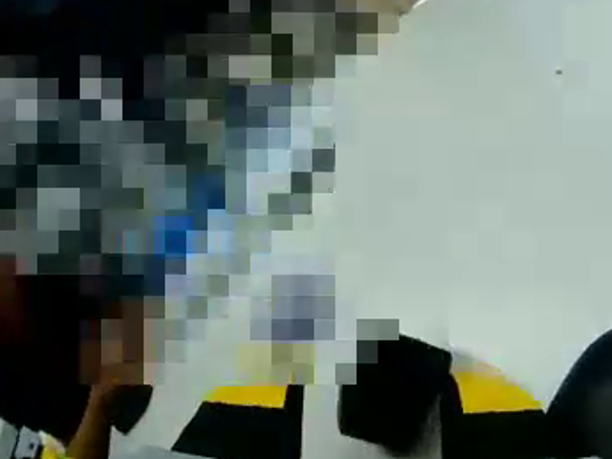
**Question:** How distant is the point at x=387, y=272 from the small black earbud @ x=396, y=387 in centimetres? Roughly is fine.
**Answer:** Around 10 centimetres

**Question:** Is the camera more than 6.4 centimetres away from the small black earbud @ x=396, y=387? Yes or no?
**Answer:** Yes

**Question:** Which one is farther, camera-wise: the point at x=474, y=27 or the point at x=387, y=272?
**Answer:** The point at x=474, y=27

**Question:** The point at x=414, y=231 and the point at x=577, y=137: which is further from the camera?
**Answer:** The point at x=414, y=231

